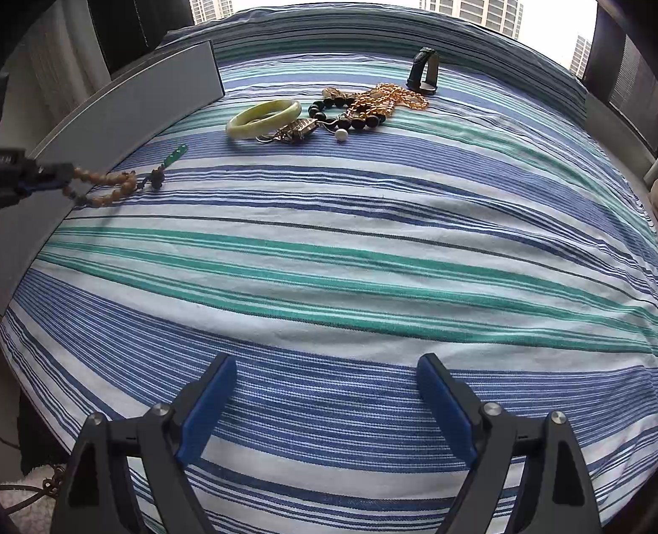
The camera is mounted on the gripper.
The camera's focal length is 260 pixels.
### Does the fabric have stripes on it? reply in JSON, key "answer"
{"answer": "yes"}

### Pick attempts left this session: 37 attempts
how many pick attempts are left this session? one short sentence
There are 37 attempts left.

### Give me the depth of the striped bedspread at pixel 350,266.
14.0 cm.

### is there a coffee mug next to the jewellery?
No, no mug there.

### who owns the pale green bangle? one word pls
Unknown

